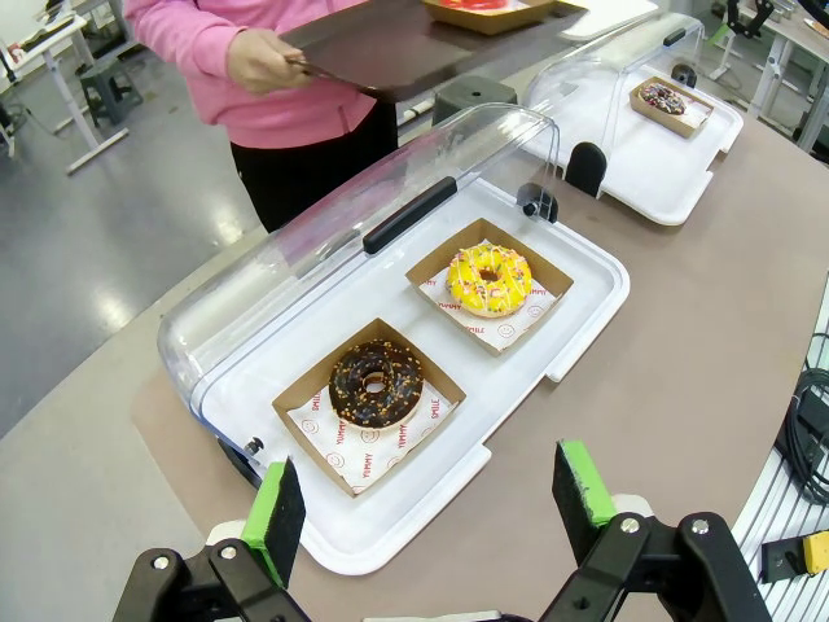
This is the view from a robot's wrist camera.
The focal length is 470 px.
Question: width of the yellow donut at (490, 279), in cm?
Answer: about 9.3 centimetres

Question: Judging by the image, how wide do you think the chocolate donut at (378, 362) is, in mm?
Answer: about 92 millimetres

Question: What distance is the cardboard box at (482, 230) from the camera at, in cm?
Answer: about 56.1 centimetres

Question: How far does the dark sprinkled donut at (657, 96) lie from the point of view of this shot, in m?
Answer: about 0.710 metres

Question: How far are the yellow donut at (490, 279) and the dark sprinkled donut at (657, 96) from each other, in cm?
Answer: about 54.2 centimetres

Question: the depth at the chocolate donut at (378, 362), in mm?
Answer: about 463 millimetres

